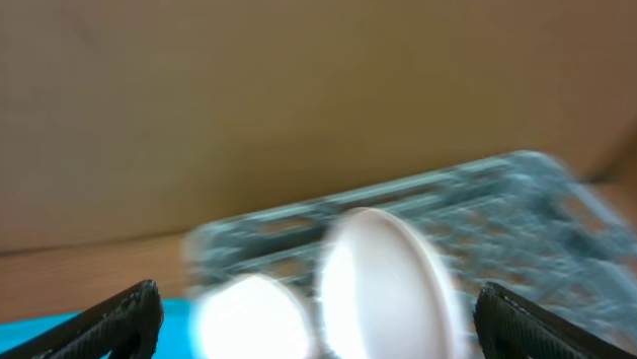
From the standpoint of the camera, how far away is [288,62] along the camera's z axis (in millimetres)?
316

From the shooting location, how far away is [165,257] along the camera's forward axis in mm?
461

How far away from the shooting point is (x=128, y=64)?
0.289 metres

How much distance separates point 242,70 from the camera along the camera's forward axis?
1.030 feet

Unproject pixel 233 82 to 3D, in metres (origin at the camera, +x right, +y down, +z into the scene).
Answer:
(-0.084, -0.095, 0.321)

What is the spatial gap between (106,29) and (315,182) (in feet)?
0.934

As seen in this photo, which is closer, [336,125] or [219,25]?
[219,25]

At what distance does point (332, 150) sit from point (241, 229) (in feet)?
0.486

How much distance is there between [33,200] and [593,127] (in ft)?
2.416

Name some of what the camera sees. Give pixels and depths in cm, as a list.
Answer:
- blurred plate [395,286]: 32.1 cm

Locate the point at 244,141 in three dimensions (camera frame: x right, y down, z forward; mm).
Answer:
(-86, -44, 381)

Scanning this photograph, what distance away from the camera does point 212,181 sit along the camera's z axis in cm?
41.9

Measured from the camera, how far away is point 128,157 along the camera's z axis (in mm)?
366

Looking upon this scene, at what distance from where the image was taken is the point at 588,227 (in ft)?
1.406

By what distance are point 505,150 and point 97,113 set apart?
0.509 meters

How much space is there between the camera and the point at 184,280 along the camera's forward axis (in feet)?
1.435

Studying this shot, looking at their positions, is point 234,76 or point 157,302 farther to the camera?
point 234,76

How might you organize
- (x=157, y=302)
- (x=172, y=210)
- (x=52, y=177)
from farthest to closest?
(x=172, y=210) → (x=52, y=177) → (x=157, y=302)
